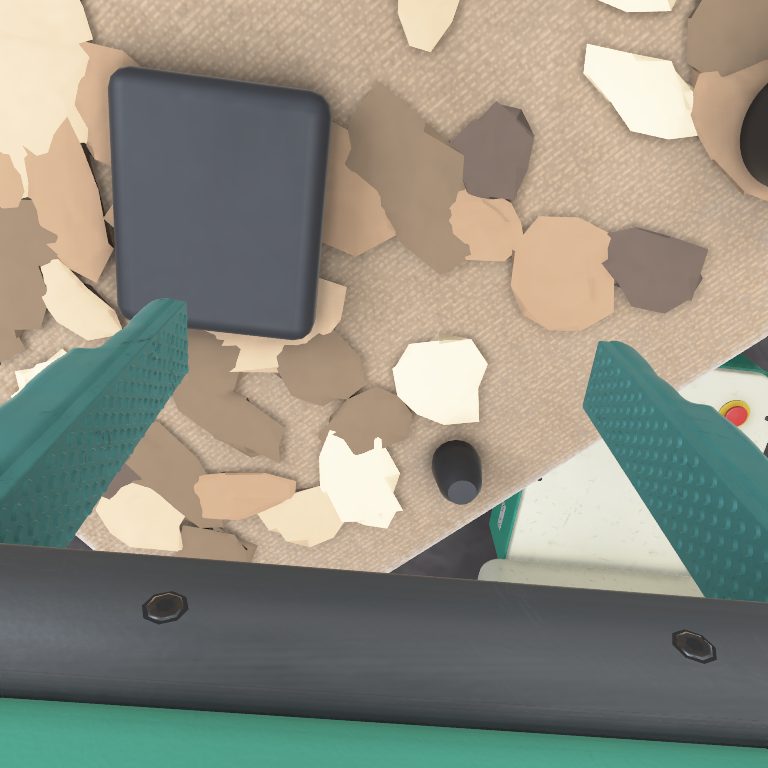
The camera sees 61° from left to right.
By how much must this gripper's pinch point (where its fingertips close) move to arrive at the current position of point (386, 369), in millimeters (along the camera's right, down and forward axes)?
(-1, 1, 160)

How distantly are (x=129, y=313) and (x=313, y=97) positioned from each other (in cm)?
13.8

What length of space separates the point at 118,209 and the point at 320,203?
3.72 inches

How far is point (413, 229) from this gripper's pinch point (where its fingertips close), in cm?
14.4

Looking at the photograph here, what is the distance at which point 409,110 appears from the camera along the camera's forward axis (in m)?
0.311

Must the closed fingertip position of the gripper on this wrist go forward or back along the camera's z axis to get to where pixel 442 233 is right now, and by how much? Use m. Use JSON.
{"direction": "forward", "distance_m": 0.126}

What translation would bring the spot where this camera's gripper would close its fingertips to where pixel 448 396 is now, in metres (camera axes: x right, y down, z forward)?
(0.034, 0.016, 0.163)

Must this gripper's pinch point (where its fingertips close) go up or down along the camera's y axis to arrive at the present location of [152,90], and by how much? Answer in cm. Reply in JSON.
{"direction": "up", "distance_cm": 11.9}

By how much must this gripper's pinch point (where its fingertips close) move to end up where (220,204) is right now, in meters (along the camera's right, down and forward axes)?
(-0.079, -0.075, 0.094)

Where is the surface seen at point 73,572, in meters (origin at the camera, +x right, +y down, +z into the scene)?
(-0.035, 0.021, 0.073)

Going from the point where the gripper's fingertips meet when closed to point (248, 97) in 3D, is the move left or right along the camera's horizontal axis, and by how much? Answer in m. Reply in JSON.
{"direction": "left", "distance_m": 0.062}

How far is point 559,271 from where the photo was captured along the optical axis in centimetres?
34.2

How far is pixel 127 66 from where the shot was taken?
287 mm

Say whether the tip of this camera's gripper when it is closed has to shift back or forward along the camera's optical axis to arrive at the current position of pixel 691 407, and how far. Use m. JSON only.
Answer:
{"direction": "back", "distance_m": 0.046}

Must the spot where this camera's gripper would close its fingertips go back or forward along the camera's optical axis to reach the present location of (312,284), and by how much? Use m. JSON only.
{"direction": "forward", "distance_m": 0.115}

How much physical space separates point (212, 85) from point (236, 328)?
0.112m

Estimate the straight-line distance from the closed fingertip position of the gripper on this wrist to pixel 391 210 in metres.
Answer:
0.144

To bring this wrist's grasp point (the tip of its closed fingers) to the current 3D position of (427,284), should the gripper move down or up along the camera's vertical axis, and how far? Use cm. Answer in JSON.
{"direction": "up", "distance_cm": 4.4}

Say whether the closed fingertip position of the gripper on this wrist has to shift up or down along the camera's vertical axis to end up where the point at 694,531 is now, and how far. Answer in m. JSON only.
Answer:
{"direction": "down", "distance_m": 0.041}

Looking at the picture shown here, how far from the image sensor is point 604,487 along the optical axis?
1018mm
